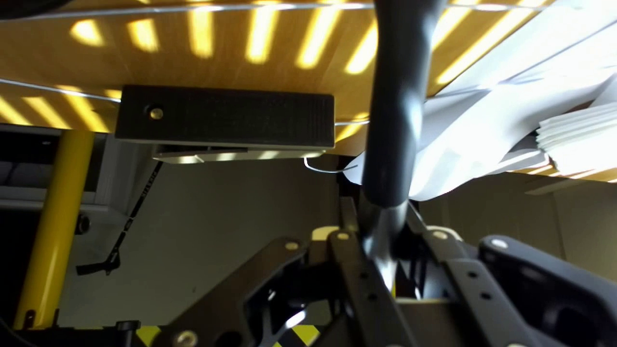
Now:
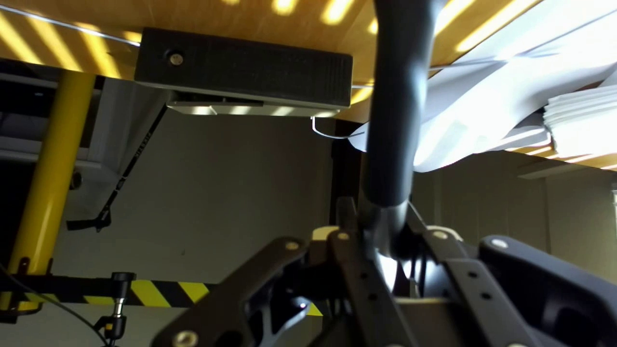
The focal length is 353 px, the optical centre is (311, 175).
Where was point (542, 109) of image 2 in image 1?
[534, 132]
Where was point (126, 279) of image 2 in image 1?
[130, 328]
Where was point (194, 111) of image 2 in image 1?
[181, 160]
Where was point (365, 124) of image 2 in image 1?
[359, 155]
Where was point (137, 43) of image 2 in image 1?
[118, 100]
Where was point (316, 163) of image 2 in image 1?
[322, 189]
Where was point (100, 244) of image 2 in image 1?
[110, 287]
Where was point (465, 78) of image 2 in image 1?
[451, 108]
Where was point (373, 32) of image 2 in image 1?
[350, 72]
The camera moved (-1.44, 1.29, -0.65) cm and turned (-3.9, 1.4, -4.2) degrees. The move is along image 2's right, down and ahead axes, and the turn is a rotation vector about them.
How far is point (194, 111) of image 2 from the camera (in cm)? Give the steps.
Match in image 1: (181, 160)
Lens distortion: small
Without the rotation = (181, 160) rotated by (3.9, -1.4, 4.2) degrees = (173, 126)
Disparity in x = 173 - 194 = -21 px
Pixels from centre = 173 - 311 = -138 px
Depth = (focal length * move right - pixels from centre * move ahead) / disparity = (353 * (-1.44) - (-138) * (-0.65)) / (-21) = (-508.32 - 89.7) / (-21) = -598.02 / (-21) = 28.5 cm
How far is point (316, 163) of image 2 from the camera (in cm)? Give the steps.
Match in image 1: (322, 189)
Lens distortion: small
Without the rotation = (322, 189) rotated by (3.9, -1.4, 4.2) degrees = (313, 165)
Disparity in x = 313 - 316 = -3 px, too small to triangulate
Depth: about 185.7 cm
